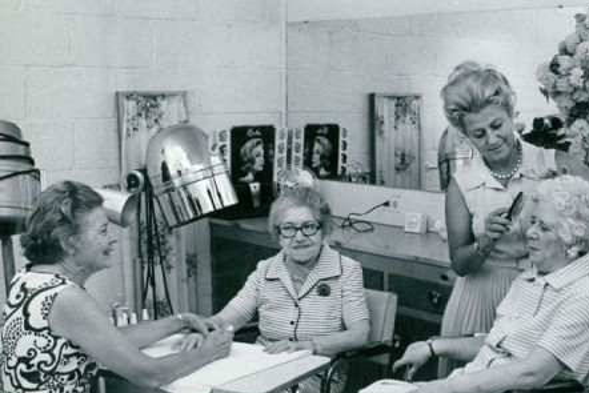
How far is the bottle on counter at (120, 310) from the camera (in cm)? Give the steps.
Opposite edges: (120, 294), (121, 327)
Actual span ≈ 11.2 cm
Span in pixels = √((121 - 120)² + (327 - 294)²) = 33 px
Focal length ≈ 890 px
Distance from the camera = focal length · actual span / span in pixels = 890 · 11.2 / 33 = 302.1 cm
